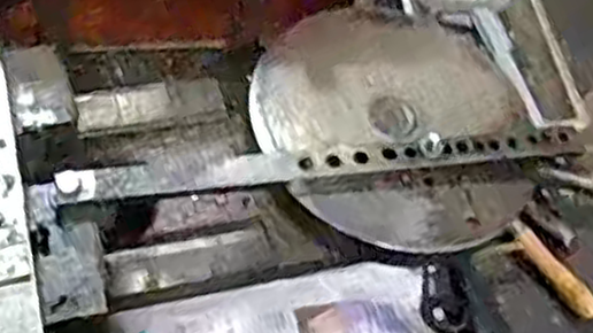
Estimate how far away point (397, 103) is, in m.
0.564
